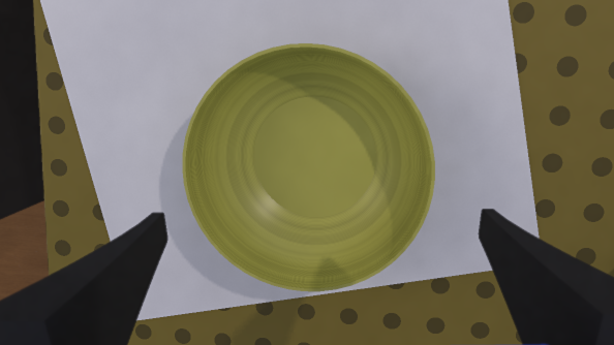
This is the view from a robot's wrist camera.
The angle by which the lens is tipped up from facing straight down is 15°.
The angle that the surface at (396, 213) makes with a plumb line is 39°.
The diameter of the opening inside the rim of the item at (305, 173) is 4.8 in.
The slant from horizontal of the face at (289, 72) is 44°.
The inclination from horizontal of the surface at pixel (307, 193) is 0°.
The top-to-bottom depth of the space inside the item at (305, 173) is 1.5 in.
